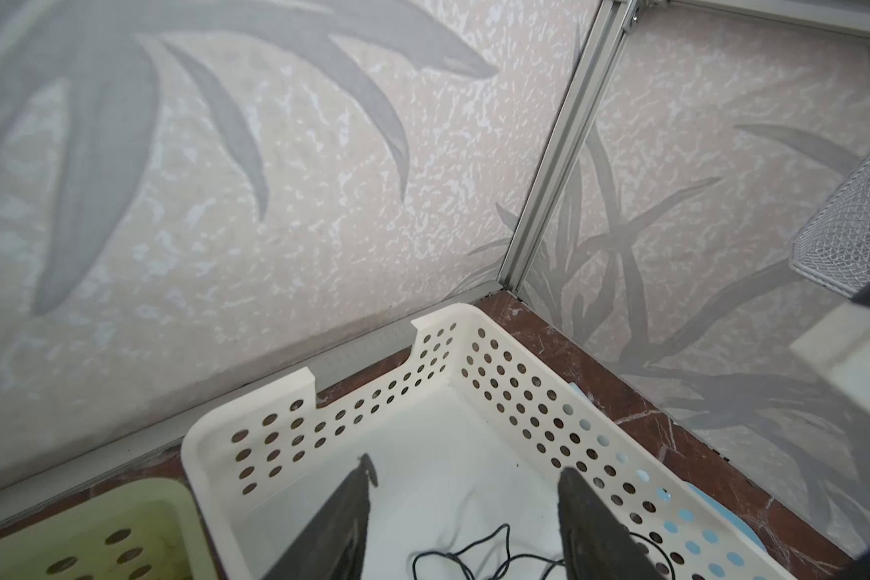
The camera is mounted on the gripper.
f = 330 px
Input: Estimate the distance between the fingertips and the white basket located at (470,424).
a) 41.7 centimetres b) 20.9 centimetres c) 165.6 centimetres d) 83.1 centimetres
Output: b) 20.9 centimetres
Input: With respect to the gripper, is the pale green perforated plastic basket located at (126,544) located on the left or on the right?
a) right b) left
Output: b) left
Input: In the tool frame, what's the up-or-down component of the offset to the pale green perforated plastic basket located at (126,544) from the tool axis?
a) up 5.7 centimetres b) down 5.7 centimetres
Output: b) down 5.7 centimetres
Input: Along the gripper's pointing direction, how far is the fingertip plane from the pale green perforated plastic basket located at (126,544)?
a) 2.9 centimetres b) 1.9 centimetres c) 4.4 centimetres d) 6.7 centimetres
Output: b) 1.9 centimetres
